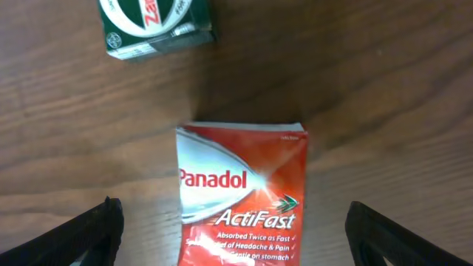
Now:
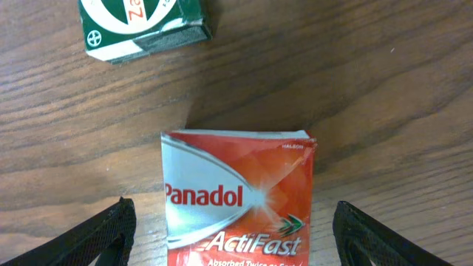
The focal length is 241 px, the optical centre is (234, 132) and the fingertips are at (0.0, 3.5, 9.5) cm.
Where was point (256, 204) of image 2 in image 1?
[258, 186]
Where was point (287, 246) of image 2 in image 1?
[283, 221]
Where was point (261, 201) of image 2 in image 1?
[262, 183]
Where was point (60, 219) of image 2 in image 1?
[82, 202]
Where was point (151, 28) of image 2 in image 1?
[166, 32]
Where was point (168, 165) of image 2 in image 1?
[183, 154]
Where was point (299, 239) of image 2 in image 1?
[294, 215]
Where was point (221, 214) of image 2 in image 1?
[228, 195]
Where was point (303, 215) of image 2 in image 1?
[297, 195]
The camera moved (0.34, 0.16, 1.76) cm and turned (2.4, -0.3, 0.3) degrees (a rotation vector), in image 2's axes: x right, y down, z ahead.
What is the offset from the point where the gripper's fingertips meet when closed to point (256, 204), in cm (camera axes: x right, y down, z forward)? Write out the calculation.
Same point in image 1: (258, 186)
Lens distortion: small
Without the rotation = (258, 186) rotated by (-2.4, 0.3, -0.3) degrees = (260, 197)
Disparity in y = 197 - 204 = -7 px, too small to triangulate
Estimated depth ≈ 10.2 cm
Right of the camera = (x - centre x) × depth / focal length = (256 - 234) × 10.2 / 241 = 0.9 cm
Down from the camera = (y - centre y) × depth / focal length = (204 - 132) × 10.2 / 241 = 3.0 cm
Offset = (right, down, depth) - fingertips = (0.9, 3.0, 10.2) - (0.0, 3.5, 9.5) = (0.9, -0.5, 0.7) cm
Would closing now pinch that exact spot? maybe
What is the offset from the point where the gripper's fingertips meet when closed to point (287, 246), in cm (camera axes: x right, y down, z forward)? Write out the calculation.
Same point in image 1: (283, 221)
Lens distortion: small
Without the rotation = (283, 221) rotated by (-2.4, 0.3, -0.3) degrees = (286, 232)
Disparity in y = 232 - 246 = -14 px
Pixels from centre = 232 - 132 = 100 px
Depth = (focal length × move down - pixels from centre × move ahead) / disparity = (241 × 0.16 - 100 × 1.76) / (-14) = (38.56 - 176) / (-14) = -137.44 / (-14) = 9.8 cm
Right of the camera = (x - centre x) × depth / focal length = (287 - 234) × 9.8 / 241 = 2.2 cm
Down from the camera = (y - centre y) × depth / focal length = (246 - 132) × 9.8 / 241 = 4.6 cm
Offset = (right, down, depth) - fingertips = (2.2, 4.6, 9.8) - (0.0, 3.5, 9.5) = (2.2, 1.1, 0.3) cm
Would closing now pinch that exact spot? maybe
